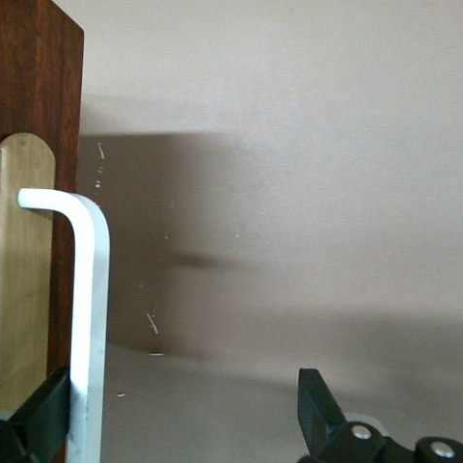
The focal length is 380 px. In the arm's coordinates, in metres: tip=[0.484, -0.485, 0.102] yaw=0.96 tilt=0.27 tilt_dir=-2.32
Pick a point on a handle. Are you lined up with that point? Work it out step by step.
Handle: at (91, 231)
Spot straight below the gripper: (239, 313)
Gap right in the image ≈ -0.026 m
Gap up in the image ≈ 0.066 m
Image right, in the arm's axes = (cos(yaw), sin(yaw)) = (cos(0.96), sin(0.96)) = (0.574, 0.819)
Image up, in the arm's axes = (-sin(yaw), cos(yaw)) = (-0.819, 0.574)
Move = gap right × image right + gap up × image up = -0.026 × (0.574, 0.819) + 0.066 × (-0.819, 0.574) = (-0.069, 0.017) m
Goal = tip + move = (0.484, -0.485) + (-0.069, 0.017) = (0.415, -0.468) m
Length of the move = √((-0.069)² + 0.017²) = 0.071 m
Lined up (within 0.02 m)? 0.071 ≥ 0.02, so no
